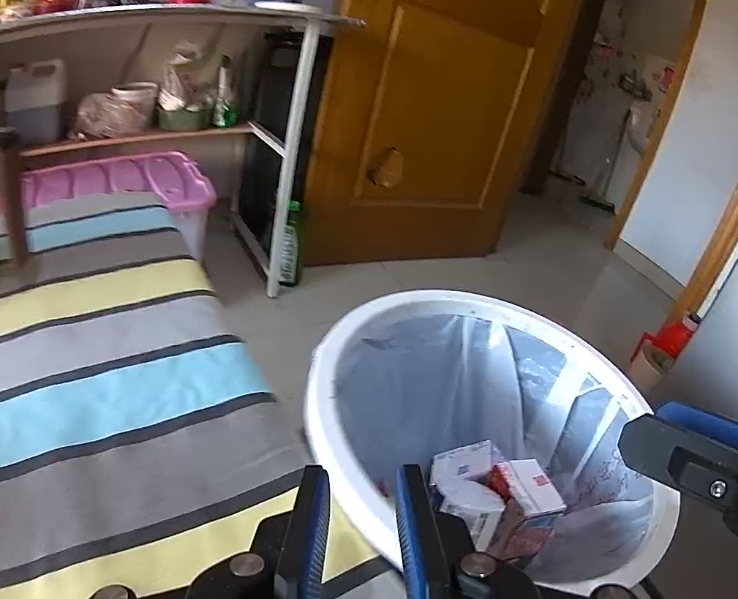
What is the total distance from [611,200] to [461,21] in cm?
282.9

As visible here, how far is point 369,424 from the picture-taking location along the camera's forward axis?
1.027 feet

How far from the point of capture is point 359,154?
1218 mm

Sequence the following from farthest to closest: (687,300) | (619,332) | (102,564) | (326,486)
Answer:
(619,332), (687,300), (102,564), (326,486)

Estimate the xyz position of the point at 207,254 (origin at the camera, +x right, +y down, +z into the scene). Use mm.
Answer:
(-489, -145, 1307)

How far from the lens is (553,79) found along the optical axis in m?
1.352

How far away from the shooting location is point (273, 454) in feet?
0.640

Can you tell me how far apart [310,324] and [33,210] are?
0.830 meters

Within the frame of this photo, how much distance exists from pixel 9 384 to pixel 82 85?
45.56 inches

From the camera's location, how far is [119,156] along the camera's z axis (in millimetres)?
1018

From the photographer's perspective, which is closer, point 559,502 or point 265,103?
point 559,502

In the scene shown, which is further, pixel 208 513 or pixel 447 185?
pixel 447 185

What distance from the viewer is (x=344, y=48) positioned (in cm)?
101.2

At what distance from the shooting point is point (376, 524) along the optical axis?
16.9 cm

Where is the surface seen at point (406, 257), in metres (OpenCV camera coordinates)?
(0.126, -0.145, 1.525)

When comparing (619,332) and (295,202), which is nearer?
(295,202)

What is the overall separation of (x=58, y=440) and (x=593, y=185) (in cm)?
379.5

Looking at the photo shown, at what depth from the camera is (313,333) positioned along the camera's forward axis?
3.631ft

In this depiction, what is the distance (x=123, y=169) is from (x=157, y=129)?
152 millimetres

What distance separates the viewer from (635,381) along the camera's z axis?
3.017 feet

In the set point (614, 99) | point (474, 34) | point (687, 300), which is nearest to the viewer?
point (687, 300)

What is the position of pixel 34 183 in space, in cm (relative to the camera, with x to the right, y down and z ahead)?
(-77.9, -30.6, 82.2)

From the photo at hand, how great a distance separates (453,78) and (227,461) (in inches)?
50.51
